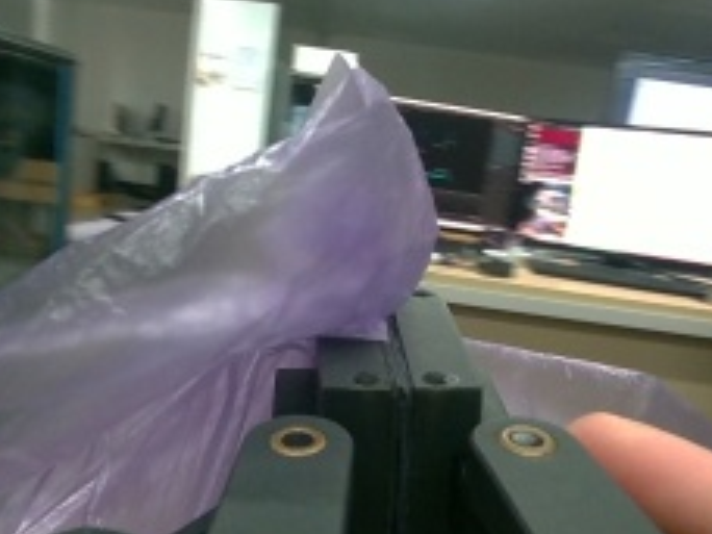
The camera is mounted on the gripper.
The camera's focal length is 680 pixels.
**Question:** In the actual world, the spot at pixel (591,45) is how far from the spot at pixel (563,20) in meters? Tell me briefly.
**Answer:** Somewhere around 0.28 m.

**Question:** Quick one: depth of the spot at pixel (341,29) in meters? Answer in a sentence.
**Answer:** It's 5.01 m away.

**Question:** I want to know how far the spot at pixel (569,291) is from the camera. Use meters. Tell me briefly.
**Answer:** 1.62 m.

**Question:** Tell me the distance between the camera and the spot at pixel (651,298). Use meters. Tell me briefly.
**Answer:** Roughly 1.65 m.

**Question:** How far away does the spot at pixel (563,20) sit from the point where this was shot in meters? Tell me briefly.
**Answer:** 4.95 m.

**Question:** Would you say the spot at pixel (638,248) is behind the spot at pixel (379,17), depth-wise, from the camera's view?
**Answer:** No.

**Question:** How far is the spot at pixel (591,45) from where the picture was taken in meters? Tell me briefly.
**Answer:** Approximately 5.04 m.

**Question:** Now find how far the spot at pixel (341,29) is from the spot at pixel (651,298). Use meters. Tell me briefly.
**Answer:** Estimated: 3.90 m.

